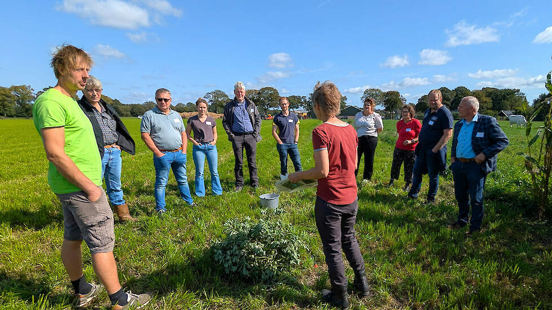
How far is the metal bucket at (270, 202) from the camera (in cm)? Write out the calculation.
Endpoints: (259, 196), (279, 196)
Physical span ≈ 37.9 cm
Span in pixels = 279 − 259 = 20 px
Focal length ≈ 260 px
Depth = focal length × physical span / span in pixels = 260 × 37.9 / 20 = 492.7 cm
